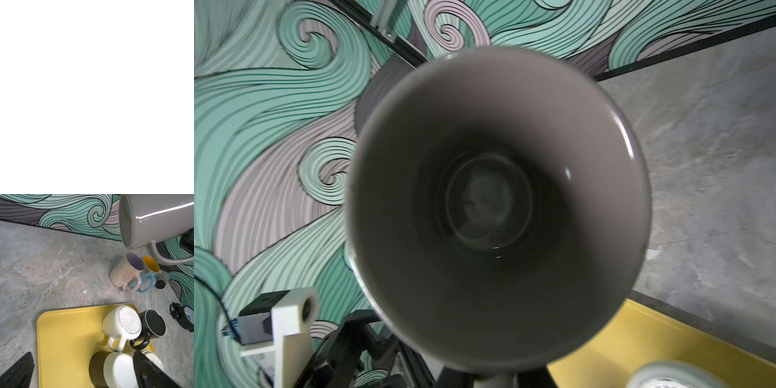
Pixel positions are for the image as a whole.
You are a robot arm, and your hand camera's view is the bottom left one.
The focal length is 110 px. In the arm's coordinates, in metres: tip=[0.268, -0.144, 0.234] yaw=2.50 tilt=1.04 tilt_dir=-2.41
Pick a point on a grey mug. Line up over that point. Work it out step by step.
Grey mug: at (173, 227)
Going straight down, the gripper lands at: (53, 361)
Error right in the picture ≈ 0.106 m
Error up in the picture ≈ 0.138 m
Picture right, in the arm's axes = (cos(yaw), sin(yaw)) = (cos(2.50), sin(2.50)) = (-0.801, 0.598)
Picture up, in the arm's axes = (-sin(yaw), cos(yaw)) = (-0.598, -0.801)
Move = error right × picture right + error up × picture up = 0.106 × (-0.801, 0.598) + 0.138 × (-0.598, -0.801) = (-0.167, -0.047) m
New position = tip + move = (0.268, -0.144) + (-0.167, -0.047) = (0.101, -0.191) m
Distance to move = √((-0.167)² + (-0.047)²) = 0.173 m
Lined up already (within 0.02 m)? 0.173 ≥ 0.02, so no
